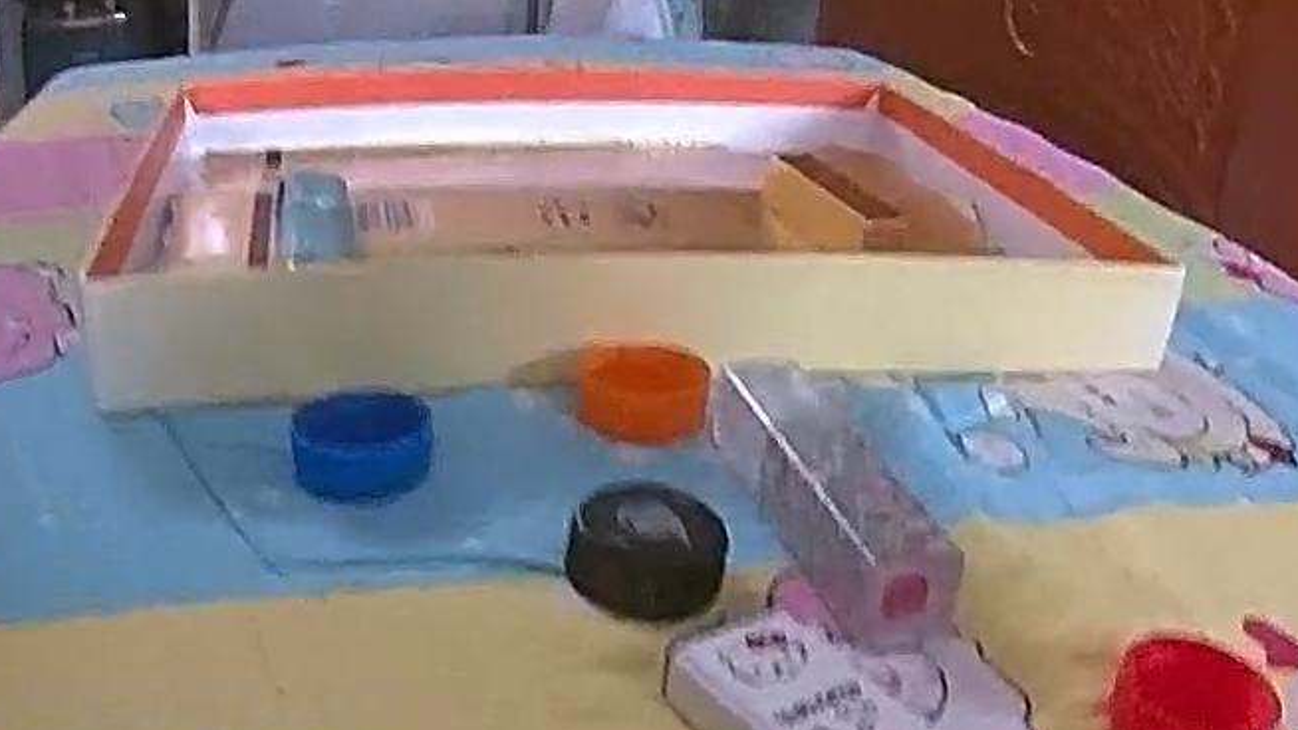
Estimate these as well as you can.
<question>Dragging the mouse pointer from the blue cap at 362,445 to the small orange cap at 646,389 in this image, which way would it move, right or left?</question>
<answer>right</answer>
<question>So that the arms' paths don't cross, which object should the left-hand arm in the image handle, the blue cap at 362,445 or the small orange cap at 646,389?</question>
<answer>the blue cap</answer>
